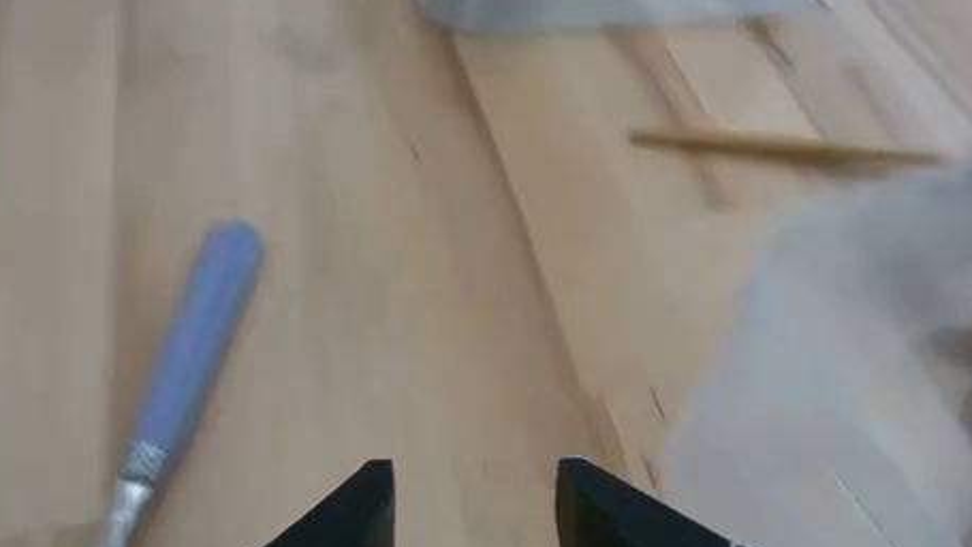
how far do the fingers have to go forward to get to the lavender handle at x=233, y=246 0.127 m
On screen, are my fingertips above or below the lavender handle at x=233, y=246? below
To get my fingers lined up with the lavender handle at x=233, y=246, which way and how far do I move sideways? 0.071 m to the left
